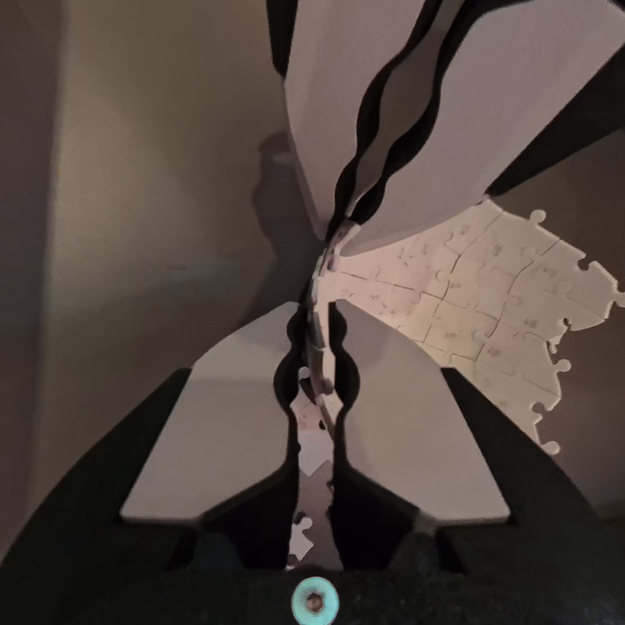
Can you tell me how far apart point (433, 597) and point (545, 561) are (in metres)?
0.02

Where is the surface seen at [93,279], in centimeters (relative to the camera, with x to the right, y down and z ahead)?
(-8.6, -1.2, 15.5)

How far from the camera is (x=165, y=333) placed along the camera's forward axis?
0.16 metres

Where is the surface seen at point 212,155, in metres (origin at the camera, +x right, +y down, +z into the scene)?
(-0.044, -0.067, 0.175)

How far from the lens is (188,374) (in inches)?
3.65

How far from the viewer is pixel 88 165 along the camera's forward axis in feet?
0.51

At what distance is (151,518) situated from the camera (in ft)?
0.20

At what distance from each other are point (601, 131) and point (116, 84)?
0.17m

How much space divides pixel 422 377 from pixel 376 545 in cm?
3.8

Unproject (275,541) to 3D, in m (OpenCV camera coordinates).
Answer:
(-0.017, 0.106, 0.171)

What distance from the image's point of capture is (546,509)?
2.41 inches

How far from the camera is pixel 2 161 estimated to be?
0.479 ft

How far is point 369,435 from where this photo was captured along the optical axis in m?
0.07

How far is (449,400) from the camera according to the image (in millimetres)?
84

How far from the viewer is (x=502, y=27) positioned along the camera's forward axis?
77 mm
